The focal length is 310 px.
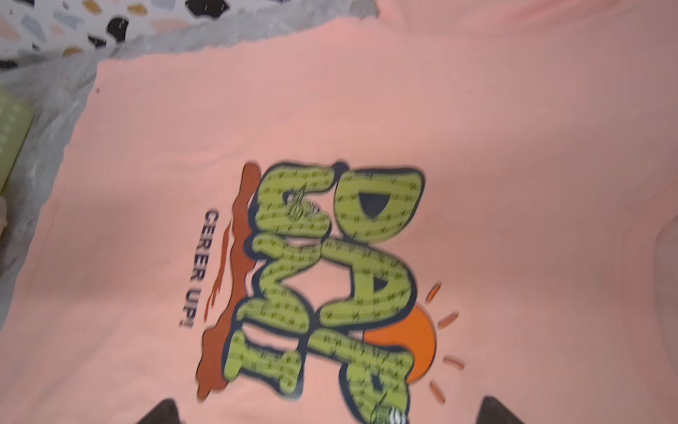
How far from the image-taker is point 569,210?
0.229m

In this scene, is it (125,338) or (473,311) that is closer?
(473,311)

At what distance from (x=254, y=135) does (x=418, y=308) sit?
8.88 inches

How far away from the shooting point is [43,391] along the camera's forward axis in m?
0.277

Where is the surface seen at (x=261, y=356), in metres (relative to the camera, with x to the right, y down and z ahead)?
(-0.062, 0.109, 0.241)

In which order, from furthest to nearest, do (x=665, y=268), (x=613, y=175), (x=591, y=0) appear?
(x=591, y=0) > (x=613, y=175) > (x=665, y=268)

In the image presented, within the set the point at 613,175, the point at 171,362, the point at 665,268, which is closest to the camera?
the point at 665,268

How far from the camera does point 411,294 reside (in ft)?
0.764

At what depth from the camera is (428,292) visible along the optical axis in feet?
0.755

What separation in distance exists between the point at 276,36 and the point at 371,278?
0.285 meters

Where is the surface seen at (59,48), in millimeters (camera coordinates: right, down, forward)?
(-435, -236, 488)

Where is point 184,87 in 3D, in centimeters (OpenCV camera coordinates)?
(-18.6, -13.8, 38.0)

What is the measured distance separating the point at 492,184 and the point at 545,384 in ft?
0.435

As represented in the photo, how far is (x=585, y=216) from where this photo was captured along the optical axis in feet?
0.739

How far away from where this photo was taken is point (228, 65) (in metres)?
0.376

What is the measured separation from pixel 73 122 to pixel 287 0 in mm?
320

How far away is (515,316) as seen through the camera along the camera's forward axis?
0.212m

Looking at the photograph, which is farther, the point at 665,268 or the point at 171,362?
the point at 171,362

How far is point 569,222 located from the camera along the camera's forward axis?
226 mm

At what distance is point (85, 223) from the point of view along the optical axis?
341 millimetres

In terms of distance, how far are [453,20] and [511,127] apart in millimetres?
123

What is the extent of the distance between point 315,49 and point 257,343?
11.20 inches
